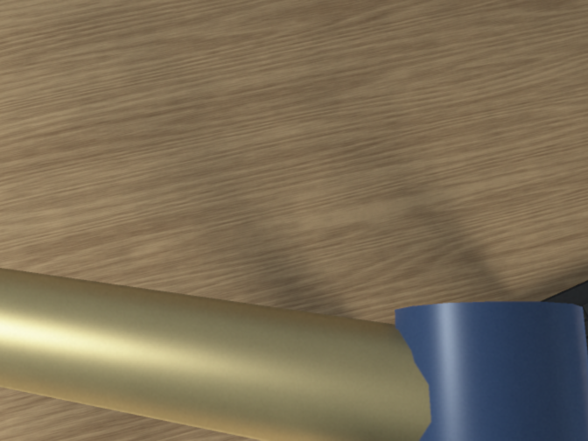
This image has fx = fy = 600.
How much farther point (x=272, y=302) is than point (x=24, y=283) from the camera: 493 mm.
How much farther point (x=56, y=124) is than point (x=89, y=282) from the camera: 537 mm.
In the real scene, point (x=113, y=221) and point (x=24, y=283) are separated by 526 mm, point to point.
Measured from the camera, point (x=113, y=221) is 785 mm away.
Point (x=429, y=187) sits 803 mm from the camera.
